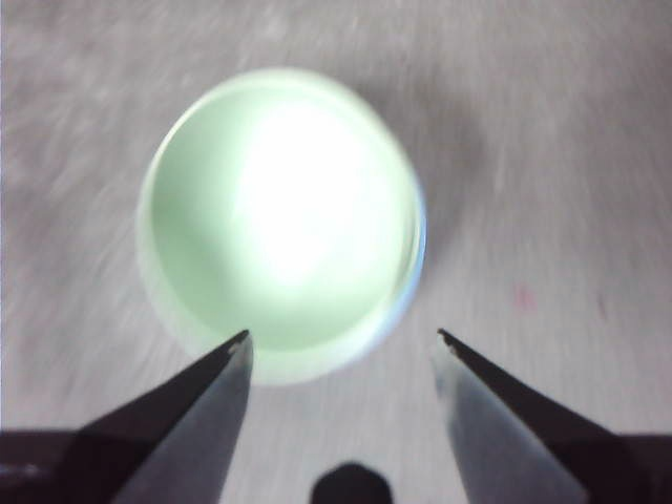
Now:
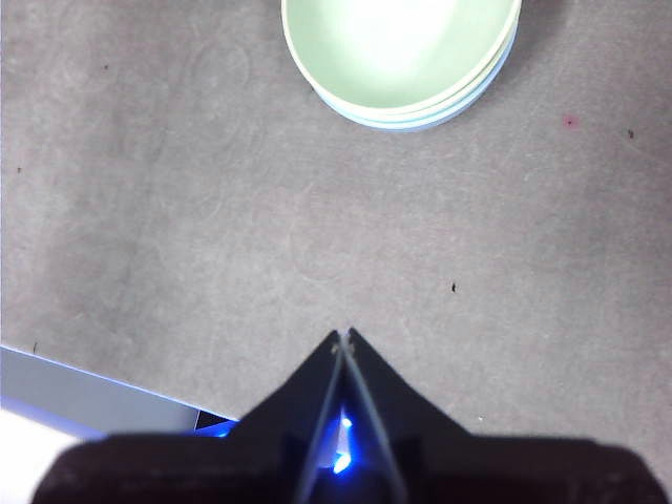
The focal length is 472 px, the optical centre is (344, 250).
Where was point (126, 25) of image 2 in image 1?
[19, 239]
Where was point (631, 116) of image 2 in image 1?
[596, 280]
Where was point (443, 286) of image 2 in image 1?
out of view
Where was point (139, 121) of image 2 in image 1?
[44, 347]
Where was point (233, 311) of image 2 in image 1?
out of view
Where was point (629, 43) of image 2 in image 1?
[573, 190]
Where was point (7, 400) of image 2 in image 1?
out of view
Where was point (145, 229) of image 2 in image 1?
hidden
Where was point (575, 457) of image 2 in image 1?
on the gripper
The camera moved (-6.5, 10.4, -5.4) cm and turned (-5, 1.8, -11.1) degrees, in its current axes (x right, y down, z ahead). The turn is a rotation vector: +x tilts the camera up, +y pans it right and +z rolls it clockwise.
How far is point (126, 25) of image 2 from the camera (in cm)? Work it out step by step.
Same point in image 1: (19, 239)
Lens distortion: small
With the camera's turn undone = (19, 239) rotated by (5, -1.8, 11.1) degrees = (5, 131)
Parallax in x = 5 - 126 = -121 px
Pixels from centre = 5 - 344 = -339 px
Depth = (focal length · move right - pixels from centre · move ahead) / parallax = (472 · (-6.5) - (-339) · (-5.4)) / (-121) = (-3068 - 1830.6) / (-121) = -4898.6 / (-121) = 40.5 cm
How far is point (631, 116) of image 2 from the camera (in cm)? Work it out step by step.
Same point in image 1: (596, 280)
Lens distortion: small
With the camera's turn undone = (596, 280) rotated by (5, -1.8, 11.1) degrees = (570, 284)
Parallax in y = 284 - 116 = 168 px
Pixels from centre = 284 - 250 = 34 px
Depth = (focal length · move down - pixels from centre · move ahead) / parallax = (472 · 10.4 - 34 · (-5.4)) / 168 = (4908.8 - (-183.6)) / 168 = 5092.4 / 168 = 30.3 cm
